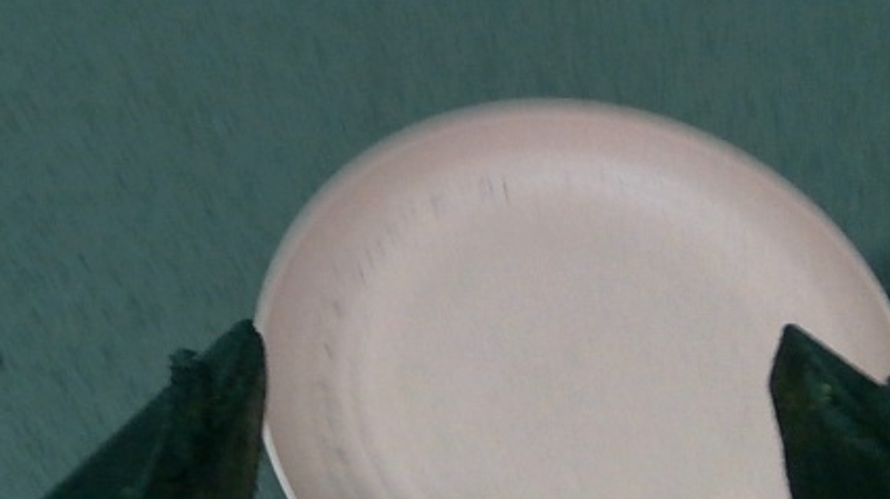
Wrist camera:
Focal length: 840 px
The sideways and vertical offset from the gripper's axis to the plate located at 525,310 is 2.7 centimeters right and 13.0 centimeters down.
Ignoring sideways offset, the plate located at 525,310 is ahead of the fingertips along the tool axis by 17.9 centimeters.
